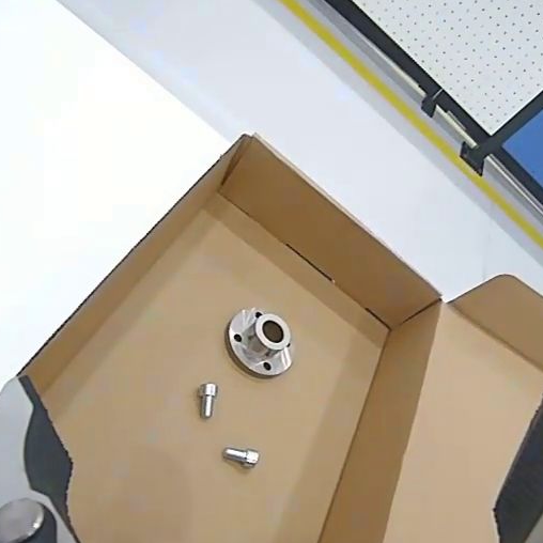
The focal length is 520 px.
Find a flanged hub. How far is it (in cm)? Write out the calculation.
Position in the image: (258, 343)
Endpoints: (260, 310), (260, 377)
Span in the image = 377 - 310 = 67 px
Actual span ≈ 4.6 cm
Depth = focal length * actual span / span in the image = 520 * 4.6 / 67 = 35.7 cm
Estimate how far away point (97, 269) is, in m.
0.334
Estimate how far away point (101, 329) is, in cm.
31.9
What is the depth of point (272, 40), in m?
1.485
